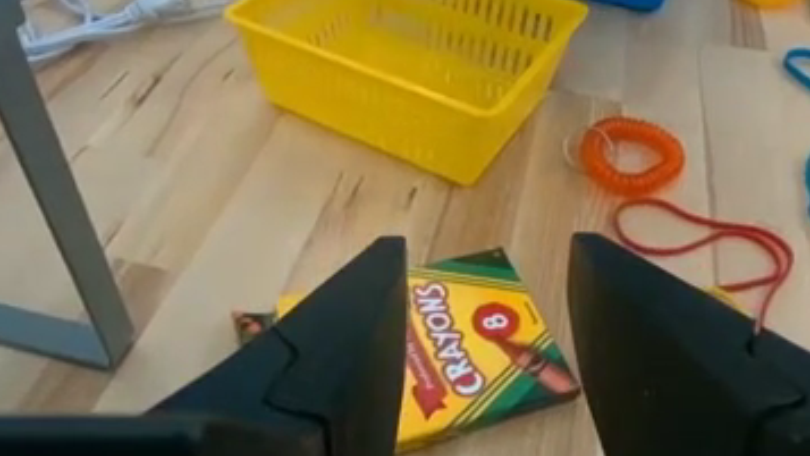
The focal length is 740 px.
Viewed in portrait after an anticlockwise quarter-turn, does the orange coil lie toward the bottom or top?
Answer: top
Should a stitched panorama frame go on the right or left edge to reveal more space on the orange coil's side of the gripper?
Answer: right
